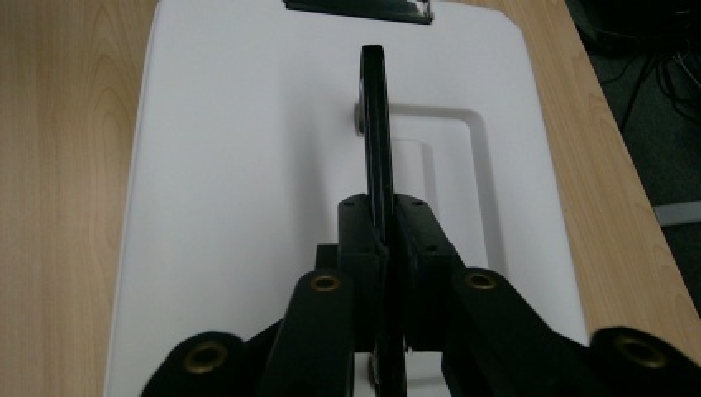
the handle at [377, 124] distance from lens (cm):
10.2
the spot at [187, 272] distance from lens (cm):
12.7
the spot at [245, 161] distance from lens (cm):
14.3
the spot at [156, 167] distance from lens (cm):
13.3
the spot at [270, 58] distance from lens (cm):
15.3
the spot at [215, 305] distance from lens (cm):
12.2
